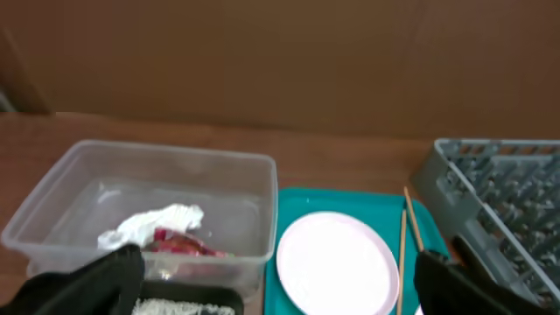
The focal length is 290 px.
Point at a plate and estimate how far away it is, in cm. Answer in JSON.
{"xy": [335, 261], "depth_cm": 44.6}
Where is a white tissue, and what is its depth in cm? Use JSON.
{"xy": [178, 218], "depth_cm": 43.0}
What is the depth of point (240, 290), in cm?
37.3
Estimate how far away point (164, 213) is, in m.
0.43
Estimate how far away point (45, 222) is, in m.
0.36
